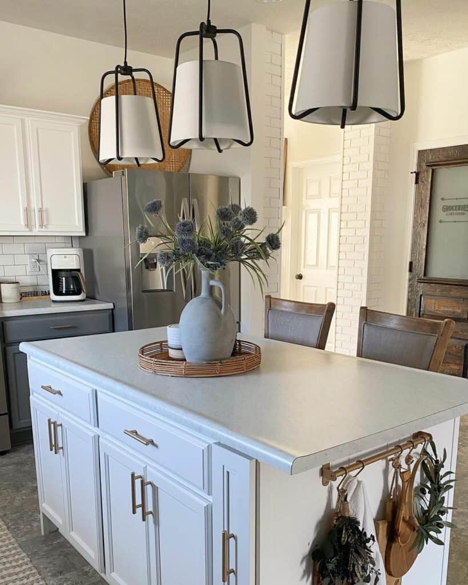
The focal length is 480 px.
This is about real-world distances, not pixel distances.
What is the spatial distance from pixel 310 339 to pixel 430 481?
35.4 inches

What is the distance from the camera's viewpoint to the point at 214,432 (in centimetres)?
117

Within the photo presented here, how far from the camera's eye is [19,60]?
3.57 meters

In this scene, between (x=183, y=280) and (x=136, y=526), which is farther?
(x=183, y=280)

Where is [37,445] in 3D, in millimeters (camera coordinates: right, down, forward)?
(-884, 690, 2180)

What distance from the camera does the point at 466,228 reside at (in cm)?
432

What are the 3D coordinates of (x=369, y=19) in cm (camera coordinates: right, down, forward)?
(31, -64, 113)

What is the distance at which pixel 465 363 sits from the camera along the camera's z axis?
3.73 meters

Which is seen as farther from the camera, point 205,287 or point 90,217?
point 90,217

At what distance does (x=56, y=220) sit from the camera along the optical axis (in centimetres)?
348

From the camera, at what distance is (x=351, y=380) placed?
61.6 inches

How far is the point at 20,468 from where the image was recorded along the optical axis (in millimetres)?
2904

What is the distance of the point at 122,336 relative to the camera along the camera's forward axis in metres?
2.27

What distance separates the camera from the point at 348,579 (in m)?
1.20

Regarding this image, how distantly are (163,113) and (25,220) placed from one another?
5.33ft

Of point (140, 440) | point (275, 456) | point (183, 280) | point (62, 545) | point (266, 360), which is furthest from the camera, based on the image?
point (183, 280)

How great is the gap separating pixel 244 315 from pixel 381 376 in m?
2.28

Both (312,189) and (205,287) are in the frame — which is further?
(312,189)

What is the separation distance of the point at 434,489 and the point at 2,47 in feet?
12.6

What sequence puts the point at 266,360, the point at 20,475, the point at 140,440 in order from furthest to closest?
the point at 20,475
the point at 266,360
the point at 140,440

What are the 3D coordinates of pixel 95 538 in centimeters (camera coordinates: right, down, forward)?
(-51, 90, 178)

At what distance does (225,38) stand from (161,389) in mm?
3300

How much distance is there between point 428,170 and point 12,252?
144 inches
